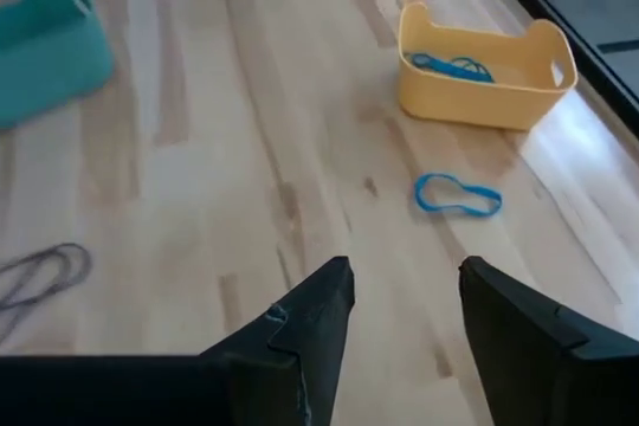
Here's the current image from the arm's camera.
What vertical jog, in the gripper's own frame, puts the fingertips in line with the blue basket near (55, 55)?
Answer:
up: 0.064 meters
how far left or right do the fingers have to go to be in line with the yellow basket near (508, 104)
Answer:
right: 0.102 meters
Does the blue basket near (55, 55) lie on the left-hand or right-hand side of the gripper?
Answer:
left
Looking at this wrist-camera photo, should the end effector go up or down to be pointed right at the yellow basket near (508, 104)?
Answer:
up
